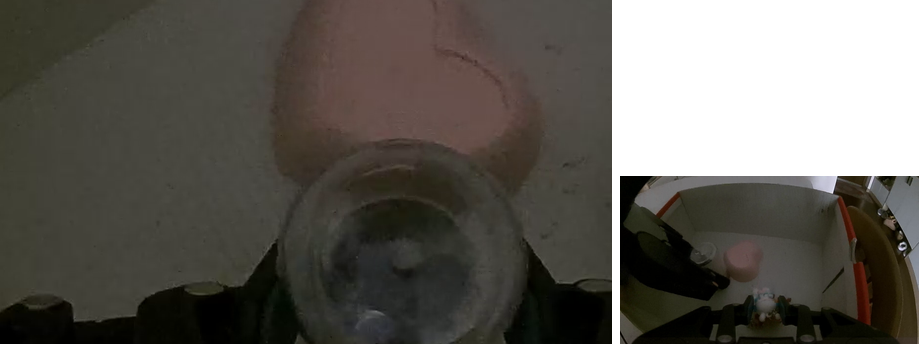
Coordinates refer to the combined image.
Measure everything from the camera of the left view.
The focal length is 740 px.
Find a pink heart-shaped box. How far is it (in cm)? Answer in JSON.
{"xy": [408, 72], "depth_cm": 17.1}
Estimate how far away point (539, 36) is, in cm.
20.0
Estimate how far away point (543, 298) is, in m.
0.11
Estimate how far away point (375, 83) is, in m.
0.17
